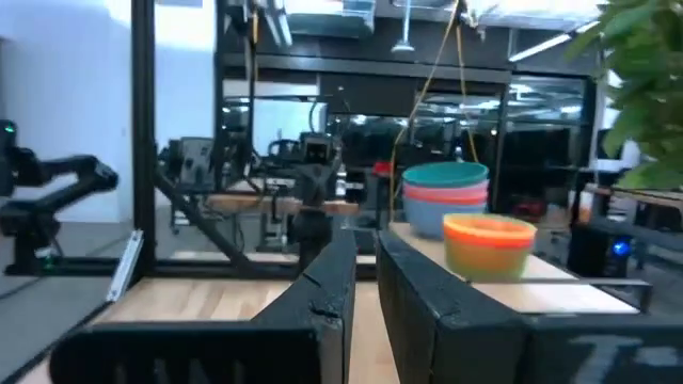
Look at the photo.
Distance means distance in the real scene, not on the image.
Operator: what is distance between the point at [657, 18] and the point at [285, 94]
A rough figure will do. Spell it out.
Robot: Three hundred seventy-two centimetres.
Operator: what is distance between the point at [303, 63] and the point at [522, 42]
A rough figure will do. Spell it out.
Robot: Two hundred forty-two centimetres.
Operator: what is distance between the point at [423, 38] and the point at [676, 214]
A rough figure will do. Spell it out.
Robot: Two hundred seventy-two centimetres.
